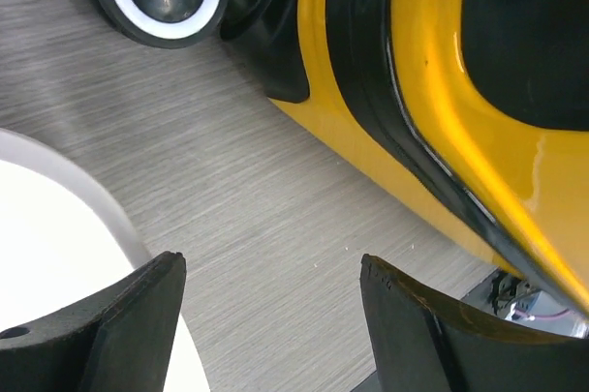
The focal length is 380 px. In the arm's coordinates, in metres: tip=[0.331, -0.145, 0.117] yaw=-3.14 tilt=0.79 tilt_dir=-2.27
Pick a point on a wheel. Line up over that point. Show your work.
Wheel: at (153, 24)
Going straight down, the gripper lands at: (179, 199)
Offset right in the picture ≈ -0.022 m
Offset up in the picture ≈ 0.089 m
Picture right, in the arm's axes = (cos(yaw), sin(yaw)) = (cos(-3.14), sin(-3.14)) = (-1.000, -0.002)
Picture up, in the arm's axes = (-sin(yaw), cos(yaw)) = (0.002, -1.000)
Move = offset right × picture right + offset up × picture up = -0.022 × (-1.000, -0.002) + 0.089 × (0.002, -1.000) = (0.022, -0.089) m
Goal = tip + move = (0.331, -0.145) + (0.022, -0.089) = (0.353, -0.234) m
Distance to move = √(0.022² + (-0.089)²) = 0.092 m
Already lined up (within 0.02 m)? 0.092 ≥ 0.02, so no
